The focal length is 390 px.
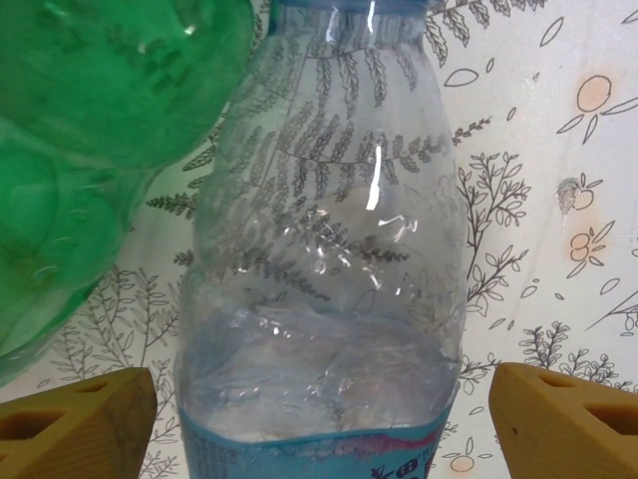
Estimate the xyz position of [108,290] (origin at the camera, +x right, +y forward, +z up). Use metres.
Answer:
(-0.069, 0.130, -0.017)

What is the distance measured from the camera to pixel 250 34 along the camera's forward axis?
0.093 m

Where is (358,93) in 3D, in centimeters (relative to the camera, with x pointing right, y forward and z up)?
(1.1, 10.1, 3.8)

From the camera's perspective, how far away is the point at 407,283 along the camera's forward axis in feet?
0.399

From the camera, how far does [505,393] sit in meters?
0.087

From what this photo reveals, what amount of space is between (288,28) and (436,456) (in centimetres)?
15.7

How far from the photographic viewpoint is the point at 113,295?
13.0 centimetres

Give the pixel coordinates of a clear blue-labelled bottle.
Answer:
[319,299]

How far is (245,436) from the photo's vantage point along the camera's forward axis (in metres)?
0.082

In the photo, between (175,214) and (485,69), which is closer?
(485,69)

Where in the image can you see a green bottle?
[89,130]

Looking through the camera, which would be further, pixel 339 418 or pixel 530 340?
pixel 530 340

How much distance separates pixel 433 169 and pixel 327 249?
3.8cm

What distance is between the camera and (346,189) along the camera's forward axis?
111 millimetres

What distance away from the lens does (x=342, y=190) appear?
0.365 feet

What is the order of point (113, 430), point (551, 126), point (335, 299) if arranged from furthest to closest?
point (335, 299)
point (551, 126)
point (113, 430)

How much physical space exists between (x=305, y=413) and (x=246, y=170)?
65mm

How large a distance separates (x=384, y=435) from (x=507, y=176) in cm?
7.4

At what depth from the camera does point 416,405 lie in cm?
9.0
